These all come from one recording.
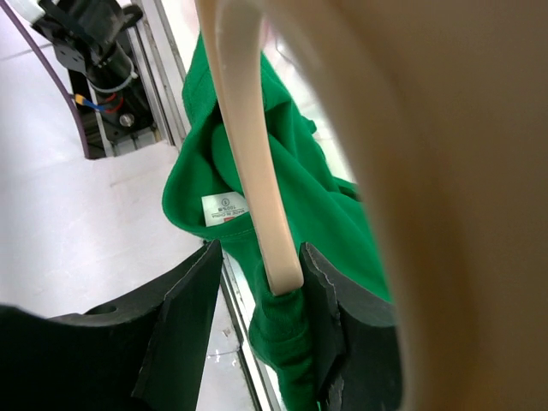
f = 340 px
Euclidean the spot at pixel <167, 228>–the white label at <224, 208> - 26.1 cm
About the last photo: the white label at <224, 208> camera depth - 18.4 cm
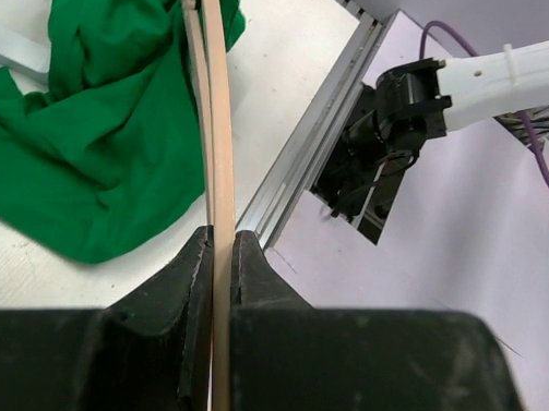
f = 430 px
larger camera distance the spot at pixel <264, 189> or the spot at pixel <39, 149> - the spot at pixel <264, 189>
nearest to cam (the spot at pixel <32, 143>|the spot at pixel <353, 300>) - the spot at pixel <32, 143>
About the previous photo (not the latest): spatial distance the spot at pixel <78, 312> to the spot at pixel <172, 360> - 39.6 cm
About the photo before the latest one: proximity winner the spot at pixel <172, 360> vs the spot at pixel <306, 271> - the spot at pixel <172, 360>
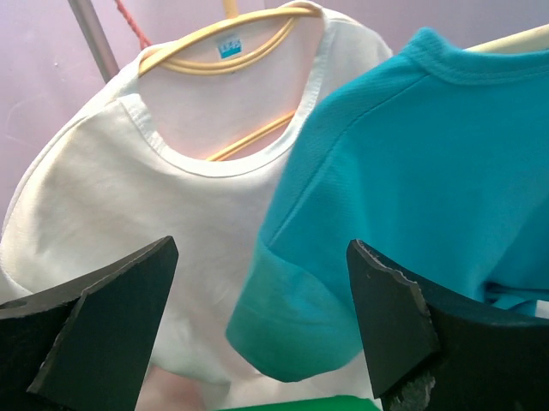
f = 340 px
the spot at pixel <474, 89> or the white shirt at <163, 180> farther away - the white shirt at <163, 180>
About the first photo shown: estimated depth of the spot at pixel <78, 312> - 40.0 cm
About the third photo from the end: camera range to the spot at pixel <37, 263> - 42.1 cm
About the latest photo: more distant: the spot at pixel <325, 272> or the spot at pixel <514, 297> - the spot at pixel <514, 297>
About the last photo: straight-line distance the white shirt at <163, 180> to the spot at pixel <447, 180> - 19.2 cm
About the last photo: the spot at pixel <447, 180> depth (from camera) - 18.8 cm
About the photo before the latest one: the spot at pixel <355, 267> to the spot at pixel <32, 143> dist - 37.9 cm
